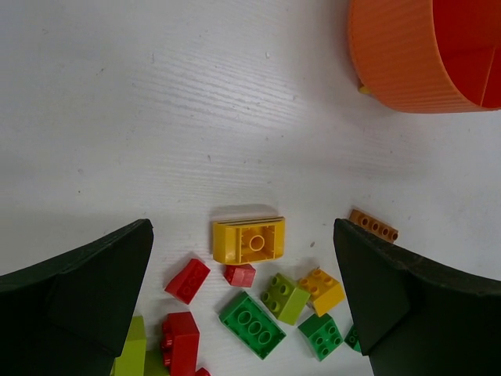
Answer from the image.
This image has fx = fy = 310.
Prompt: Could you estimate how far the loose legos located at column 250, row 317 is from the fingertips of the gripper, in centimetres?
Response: 15.1 centimetres.

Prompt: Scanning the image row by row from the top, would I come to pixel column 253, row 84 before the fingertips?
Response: Yes.

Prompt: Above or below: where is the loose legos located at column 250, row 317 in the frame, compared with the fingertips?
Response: Below.

